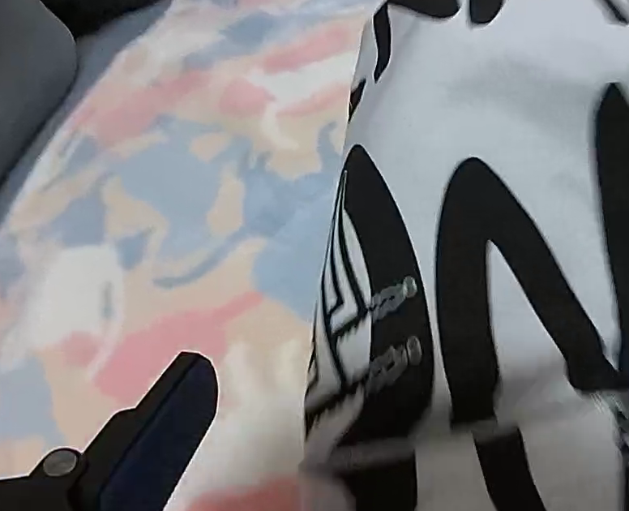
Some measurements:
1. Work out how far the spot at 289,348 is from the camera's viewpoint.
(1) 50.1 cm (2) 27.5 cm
2
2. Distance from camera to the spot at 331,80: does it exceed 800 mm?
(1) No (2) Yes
1
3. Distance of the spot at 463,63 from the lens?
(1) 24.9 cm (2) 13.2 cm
2
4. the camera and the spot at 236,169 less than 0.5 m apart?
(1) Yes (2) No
1
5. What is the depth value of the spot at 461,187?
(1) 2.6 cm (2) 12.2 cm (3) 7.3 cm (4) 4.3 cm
2
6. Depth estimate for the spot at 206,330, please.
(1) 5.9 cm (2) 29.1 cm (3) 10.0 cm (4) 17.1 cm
2
